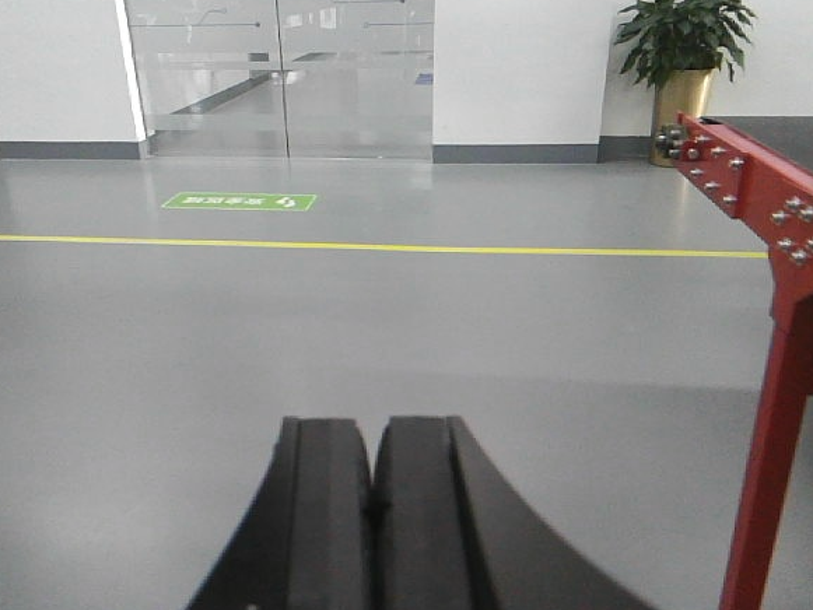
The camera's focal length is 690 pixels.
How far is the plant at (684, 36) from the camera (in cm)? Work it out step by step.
True size ~ 70.5 cm
Endpoints: (618, 33), (749, 39)
Size in pixels = sqrt((749 - 618)**2 + (39 - 33)**2) = 131 px
Distance from the camera = focal length * true size / size in pixels = 690 * 70.5 / 131 = 371.3 cm
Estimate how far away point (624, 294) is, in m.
2.292
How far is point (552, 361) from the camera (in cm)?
191.5
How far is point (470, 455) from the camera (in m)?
0.120
